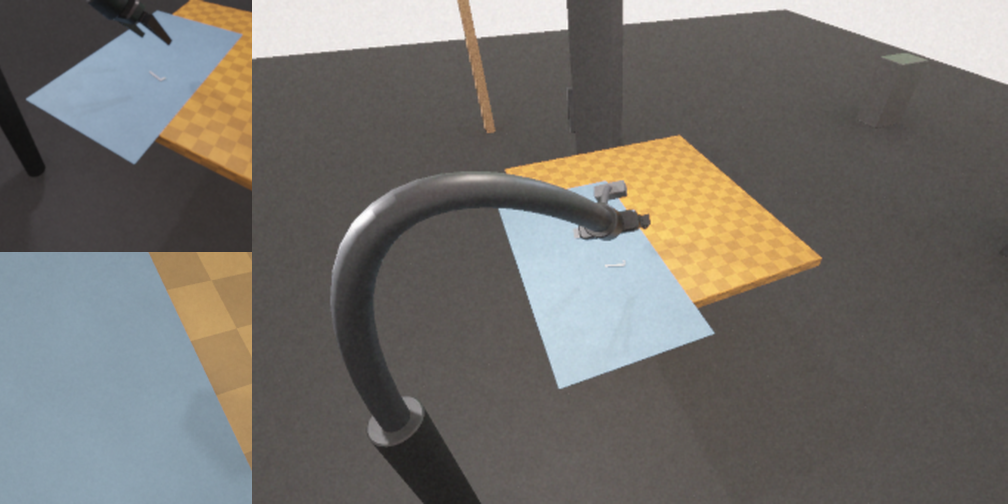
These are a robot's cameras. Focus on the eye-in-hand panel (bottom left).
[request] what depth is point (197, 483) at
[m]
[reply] 0.235 m.
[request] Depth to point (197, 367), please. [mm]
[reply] Approximately 266 mm.
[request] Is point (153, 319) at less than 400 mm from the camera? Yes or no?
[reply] Yes.
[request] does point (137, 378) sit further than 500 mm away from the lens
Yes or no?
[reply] No.
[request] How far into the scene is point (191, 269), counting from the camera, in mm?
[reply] Roughly 298 mm from the viewpoint.
